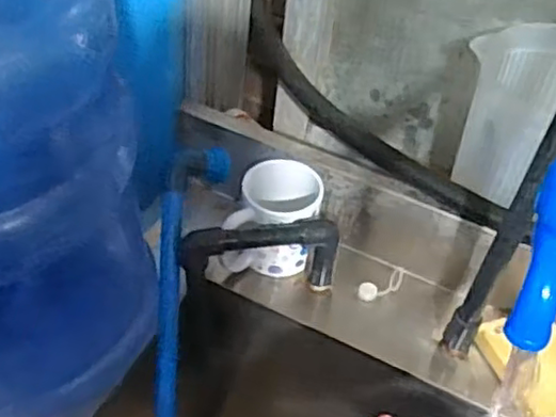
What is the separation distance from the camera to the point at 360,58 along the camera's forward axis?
0.798 metres

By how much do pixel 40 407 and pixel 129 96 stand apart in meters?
0.256

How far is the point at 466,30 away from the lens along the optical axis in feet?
2.316

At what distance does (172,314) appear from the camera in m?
0.681

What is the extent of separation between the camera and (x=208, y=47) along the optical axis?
0.806 meters

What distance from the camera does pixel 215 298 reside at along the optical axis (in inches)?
30.52

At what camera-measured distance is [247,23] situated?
0.850m

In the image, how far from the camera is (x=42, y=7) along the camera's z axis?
418mm

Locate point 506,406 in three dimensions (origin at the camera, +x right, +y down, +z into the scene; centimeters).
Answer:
(21.1, 18.4, 64.9)

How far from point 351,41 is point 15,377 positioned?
49.7cm

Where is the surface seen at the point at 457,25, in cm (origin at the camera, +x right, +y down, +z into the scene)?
(17.8, -18.2, 70.7)

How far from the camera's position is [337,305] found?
76.1cm

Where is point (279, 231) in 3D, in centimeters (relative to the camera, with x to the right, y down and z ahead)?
(0.0, 2.3, 66.3)

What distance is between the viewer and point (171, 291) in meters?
0.679
